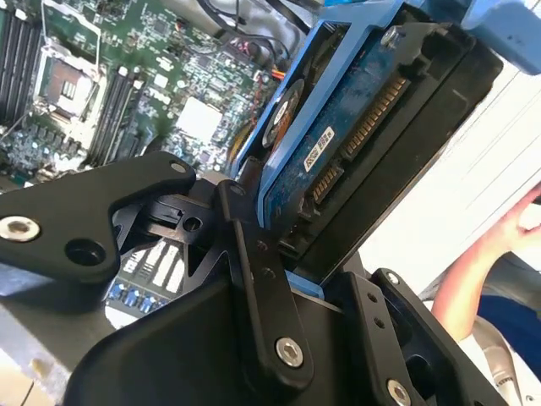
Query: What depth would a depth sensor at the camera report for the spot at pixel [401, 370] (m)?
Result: Measured from the camera, the spot at pixel [401, 370] is 0.077 m away.
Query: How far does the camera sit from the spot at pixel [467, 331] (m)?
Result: The spot at pixel [467, 331] lies at roughly 0.735 m from the camera.
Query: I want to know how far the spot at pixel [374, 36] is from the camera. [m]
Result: The distance from the camera to the spot at pixel [374, 36] is 0.106 m.
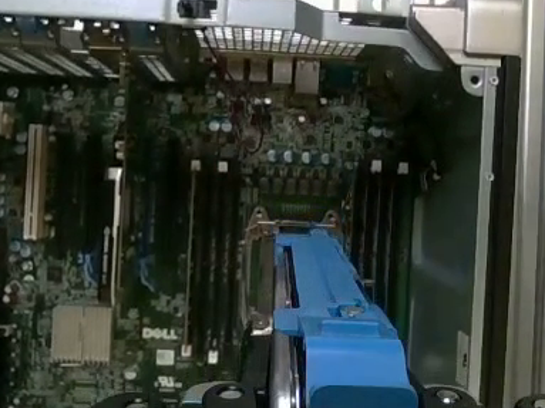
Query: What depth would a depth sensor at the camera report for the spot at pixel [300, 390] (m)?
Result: Measured from the camera, the spot at pixel [300, 390] is 0.113 m away.
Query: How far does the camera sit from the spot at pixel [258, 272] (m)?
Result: The spot at pixel [258, 272] lies at roughly 0.439 m from the camera.
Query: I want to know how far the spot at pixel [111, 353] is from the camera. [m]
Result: The distance from the camera to the spot at pixel [111, 353] is 0.436 m.
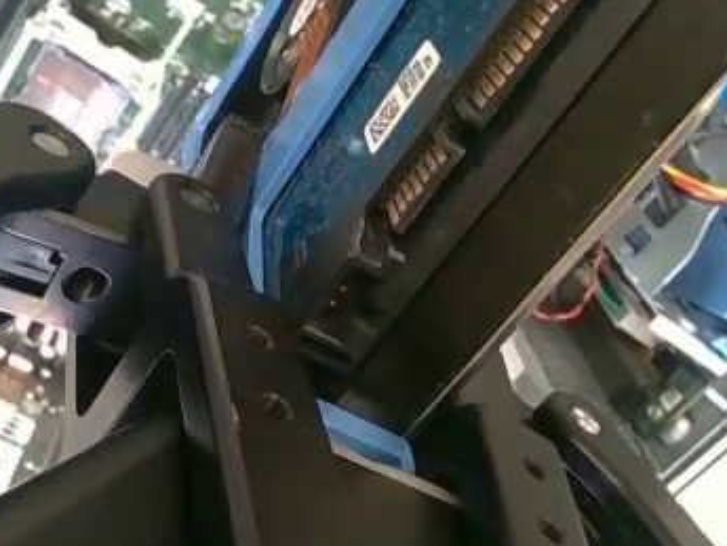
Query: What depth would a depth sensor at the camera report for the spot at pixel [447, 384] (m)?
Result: Measured from the camera, the spot at pixel [447, 384] is 0.110 m away.
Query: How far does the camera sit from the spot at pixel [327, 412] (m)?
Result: The spot at pixel [327, 412] lies at roughly 0.109 m from the camera.
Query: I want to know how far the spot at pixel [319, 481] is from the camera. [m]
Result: The distance from the camera to the spot at pixel [319, 481] is 0.079 m.
